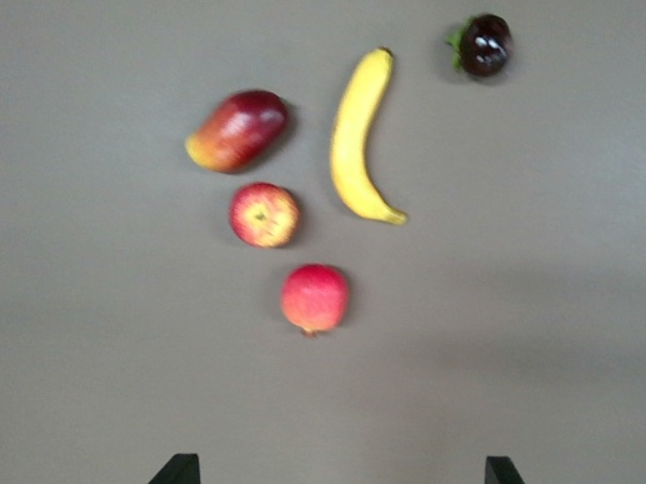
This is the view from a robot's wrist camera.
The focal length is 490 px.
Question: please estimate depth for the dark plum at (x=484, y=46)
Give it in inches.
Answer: Roughly 19.5 in.

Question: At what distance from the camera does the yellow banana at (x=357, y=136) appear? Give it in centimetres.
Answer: It's about 53.5 cm away.

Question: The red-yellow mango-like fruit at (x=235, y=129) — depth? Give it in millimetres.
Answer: Estimated at 519 mm.

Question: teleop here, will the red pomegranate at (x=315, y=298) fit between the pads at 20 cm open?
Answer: Yep

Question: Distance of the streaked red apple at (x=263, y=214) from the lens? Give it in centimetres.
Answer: About 52.8 cm from the camera.

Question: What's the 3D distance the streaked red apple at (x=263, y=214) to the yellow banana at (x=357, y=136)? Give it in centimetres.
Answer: 13.5 cm or so.

